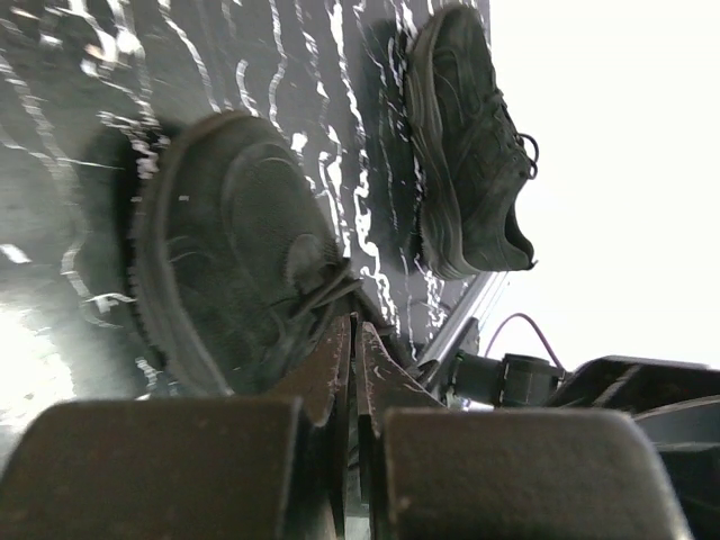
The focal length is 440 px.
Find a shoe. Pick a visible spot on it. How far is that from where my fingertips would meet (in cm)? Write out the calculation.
Where the fingertips would meet: pixel (355, 331), depth ≈ 14.9 cm
Shoe: pixel (241, 280), depth ≈ 20.1 cm
Forward = object depth − fingertip depth = 20.1 − 14.9 = 5.2 cm
Right of the fingertips ≈ -5.3 cm
Down from the fingertips ≈ -1.6 cm
Total distance = √(forward² + right² + down²) = √(5.2² + (-5.3)² + (-1.6)²) = 7.6 cm
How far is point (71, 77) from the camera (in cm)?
18.4
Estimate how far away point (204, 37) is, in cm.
23.5
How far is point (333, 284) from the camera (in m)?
0.22
